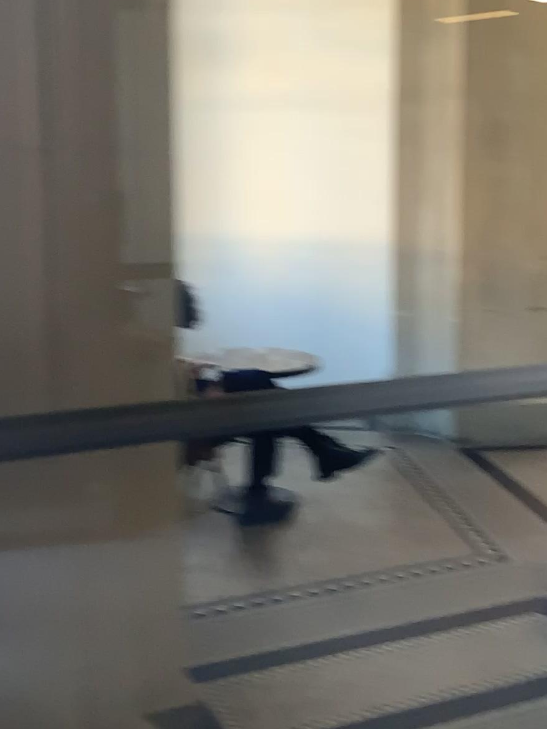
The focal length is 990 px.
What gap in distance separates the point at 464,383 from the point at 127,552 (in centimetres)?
93

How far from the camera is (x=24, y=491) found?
2.15 m

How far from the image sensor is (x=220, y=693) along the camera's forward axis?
127 inches

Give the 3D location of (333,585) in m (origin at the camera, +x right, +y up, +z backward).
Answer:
(0.24, -0.87, -4.04)

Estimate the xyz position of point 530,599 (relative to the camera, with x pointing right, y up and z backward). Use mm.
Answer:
(983, -893, -3945)

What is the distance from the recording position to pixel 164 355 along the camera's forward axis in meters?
2.58

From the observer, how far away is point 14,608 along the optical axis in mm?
2166

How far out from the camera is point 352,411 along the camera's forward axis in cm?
221

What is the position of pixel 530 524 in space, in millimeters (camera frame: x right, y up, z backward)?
(1184, -730, -4717)

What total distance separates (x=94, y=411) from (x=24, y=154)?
546 millimetres

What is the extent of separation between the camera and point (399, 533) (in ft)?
15.1

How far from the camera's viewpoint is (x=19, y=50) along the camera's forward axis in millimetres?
1949

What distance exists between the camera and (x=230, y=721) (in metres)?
3.08

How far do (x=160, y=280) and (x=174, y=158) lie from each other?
0.32 metres

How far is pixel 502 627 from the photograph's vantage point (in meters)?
3.72
